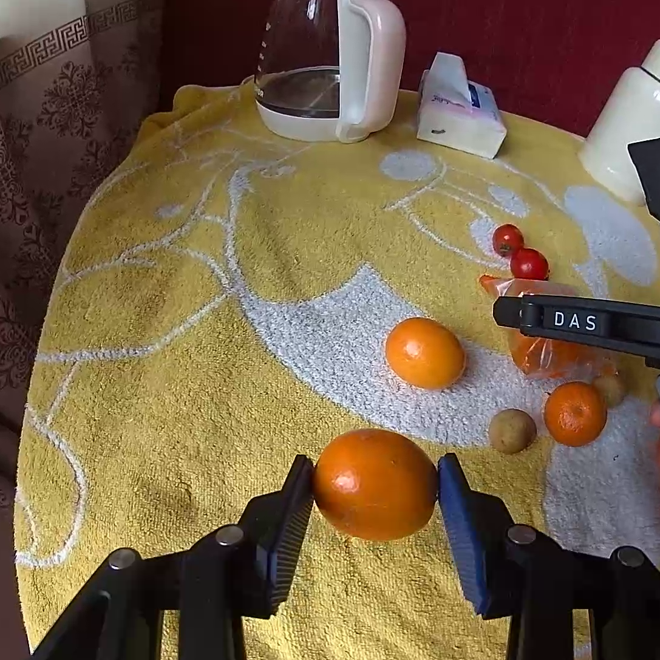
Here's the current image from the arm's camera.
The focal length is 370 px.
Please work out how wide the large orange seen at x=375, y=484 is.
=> ~39 mm
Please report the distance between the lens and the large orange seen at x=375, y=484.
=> ~104 mm
